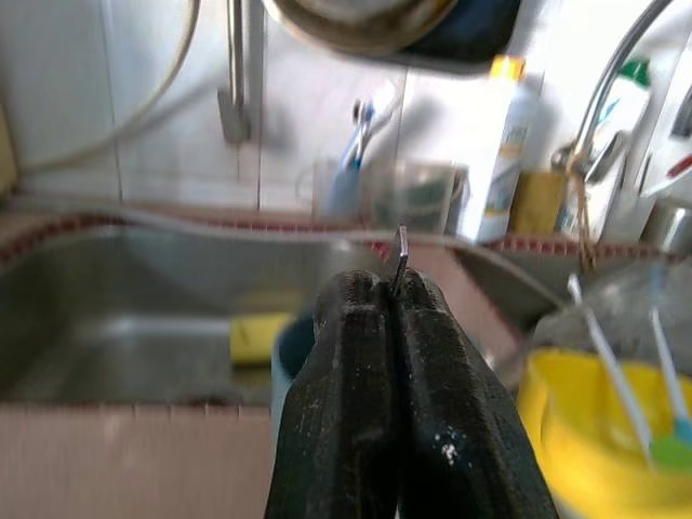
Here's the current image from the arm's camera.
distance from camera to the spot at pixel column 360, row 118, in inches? 20.0 inches
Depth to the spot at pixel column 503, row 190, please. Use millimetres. 558 millimetres
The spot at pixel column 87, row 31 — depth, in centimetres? 52.4 centimetres
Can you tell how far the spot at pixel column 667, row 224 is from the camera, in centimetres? 63.2 centimetres
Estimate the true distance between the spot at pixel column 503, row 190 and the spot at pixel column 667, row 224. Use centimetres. 27.5 centimetres
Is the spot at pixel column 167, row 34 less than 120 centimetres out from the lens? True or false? true
